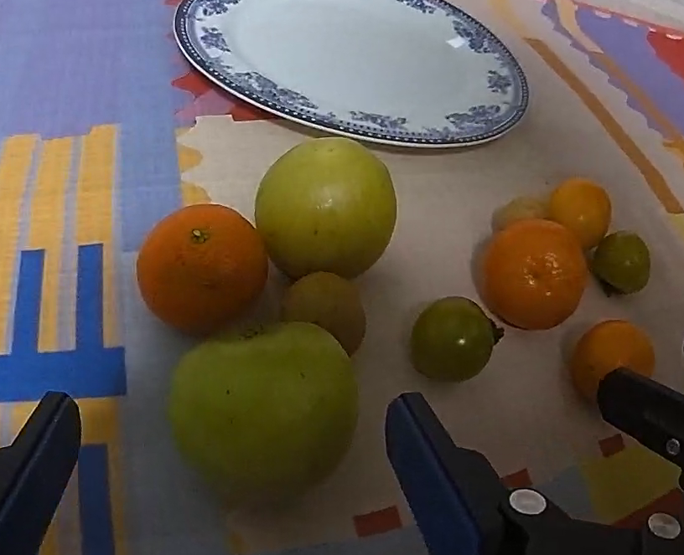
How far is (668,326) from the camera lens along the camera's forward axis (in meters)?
0.219

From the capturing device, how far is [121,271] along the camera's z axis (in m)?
0.173

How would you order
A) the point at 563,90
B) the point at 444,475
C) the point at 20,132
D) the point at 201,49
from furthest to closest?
1. the point at 563,90
2. the point at 201,49
3. the point at 20,132
4. the point at 444,475

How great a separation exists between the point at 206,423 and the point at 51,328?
81mm

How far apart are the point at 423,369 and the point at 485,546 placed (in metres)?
0.097

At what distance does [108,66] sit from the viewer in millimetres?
246

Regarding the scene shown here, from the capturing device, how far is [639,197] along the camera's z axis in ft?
0.907

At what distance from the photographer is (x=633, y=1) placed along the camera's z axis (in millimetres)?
458

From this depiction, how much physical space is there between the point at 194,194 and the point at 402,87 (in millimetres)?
142

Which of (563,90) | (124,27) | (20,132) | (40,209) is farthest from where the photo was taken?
(563,90)

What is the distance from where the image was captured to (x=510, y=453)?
0.165 m

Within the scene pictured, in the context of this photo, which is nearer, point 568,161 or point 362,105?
point 362,105

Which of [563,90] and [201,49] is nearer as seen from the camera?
[201,49]

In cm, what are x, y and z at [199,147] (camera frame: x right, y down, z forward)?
(-6.2, -5.9, 21.9)

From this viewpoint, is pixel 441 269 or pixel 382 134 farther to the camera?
pixel 382 134

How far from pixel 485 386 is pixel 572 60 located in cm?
32.7

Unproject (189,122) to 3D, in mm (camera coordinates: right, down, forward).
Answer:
(-71, -74, 229)

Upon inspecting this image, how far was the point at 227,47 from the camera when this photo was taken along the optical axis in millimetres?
260

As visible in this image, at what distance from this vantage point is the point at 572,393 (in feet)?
0.605

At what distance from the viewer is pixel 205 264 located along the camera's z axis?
14.6 cm

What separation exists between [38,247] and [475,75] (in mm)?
265

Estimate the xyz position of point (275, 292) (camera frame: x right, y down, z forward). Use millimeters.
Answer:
(-24, 5, 181)

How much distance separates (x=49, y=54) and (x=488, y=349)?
0.278 m
